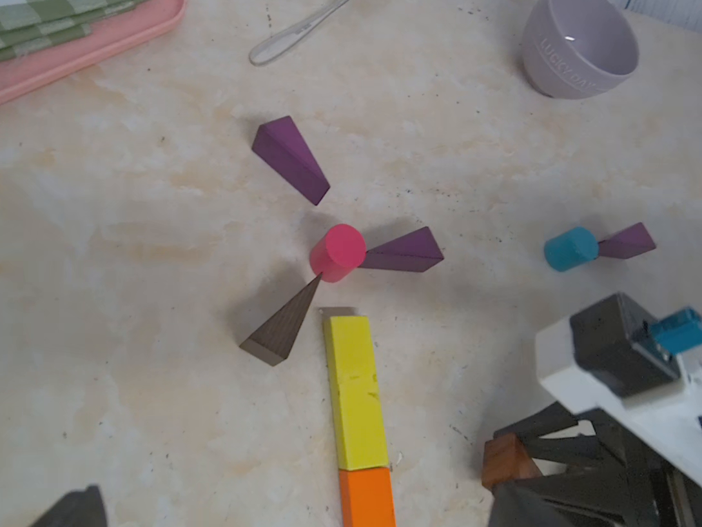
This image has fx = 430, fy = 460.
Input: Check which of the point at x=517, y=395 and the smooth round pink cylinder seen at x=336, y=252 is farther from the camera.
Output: the point at x=517, y=395
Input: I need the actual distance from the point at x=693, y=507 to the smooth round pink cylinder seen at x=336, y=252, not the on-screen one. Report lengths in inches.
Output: approximately 8.2 inches
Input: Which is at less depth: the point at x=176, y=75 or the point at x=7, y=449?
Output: the point at x=7, y=449
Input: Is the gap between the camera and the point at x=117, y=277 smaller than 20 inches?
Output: yes
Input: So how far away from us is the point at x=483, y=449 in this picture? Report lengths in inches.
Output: approximately 12.7 inches
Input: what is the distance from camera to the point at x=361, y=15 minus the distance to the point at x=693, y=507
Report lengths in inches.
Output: approximately 7.6 inches
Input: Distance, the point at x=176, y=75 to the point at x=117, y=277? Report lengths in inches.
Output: approximately 6.0 inches
